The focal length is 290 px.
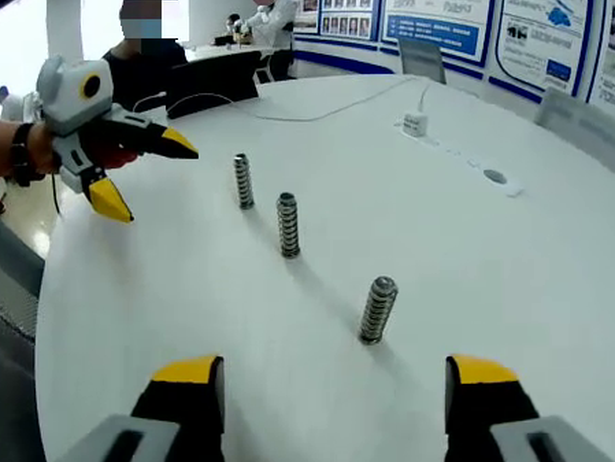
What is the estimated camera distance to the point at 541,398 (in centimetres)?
12.6

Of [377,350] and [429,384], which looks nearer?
[429,384]

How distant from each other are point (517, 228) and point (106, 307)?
42.4 centimetres

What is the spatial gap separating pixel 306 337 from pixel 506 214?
0.910 feet

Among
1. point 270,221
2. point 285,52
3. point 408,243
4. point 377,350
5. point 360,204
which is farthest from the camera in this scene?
point 285,52

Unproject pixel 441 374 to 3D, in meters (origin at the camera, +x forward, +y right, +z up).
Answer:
(0.157, 0.085, -0.095)

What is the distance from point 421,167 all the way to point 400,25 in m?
2.537

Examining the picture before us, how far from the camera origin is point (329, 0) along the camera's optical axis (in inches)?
104.72

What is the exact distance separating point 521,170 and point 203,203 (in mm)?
489

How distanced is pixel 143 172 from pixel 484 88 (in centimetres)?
223.8

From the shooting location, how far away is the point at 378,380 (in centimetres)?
15.9

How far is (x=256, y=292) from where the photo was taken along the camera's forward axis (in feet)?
0.707

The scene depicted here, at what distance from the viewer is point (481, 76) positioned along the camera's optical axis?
5.371 ft

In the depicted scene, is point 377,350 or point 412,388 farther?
point 377,350

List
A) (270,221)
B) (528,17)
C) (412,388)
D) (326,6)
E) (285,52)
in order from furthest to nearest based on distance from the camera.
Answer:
(326,6), (285,52), (528,17), (270,221), (412,388)

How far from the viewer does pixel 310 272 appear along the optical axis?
23.1 cm

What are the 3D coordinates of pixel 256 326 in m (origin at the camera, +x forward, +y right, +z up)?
(0.192, -0.036, -0.067)

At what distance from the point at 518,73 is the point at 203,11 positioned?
13.385 feet

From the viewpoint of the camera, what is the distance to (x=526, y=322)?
0.580 feet

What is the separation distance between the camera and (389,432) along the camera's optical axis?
0.433 ft

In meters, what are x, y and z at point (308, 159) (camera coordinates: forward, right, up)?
(0.382, 0.001, 0.096)

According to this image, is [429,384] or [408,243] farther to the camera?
[408,243]

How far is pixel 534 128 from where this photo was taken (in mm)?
618
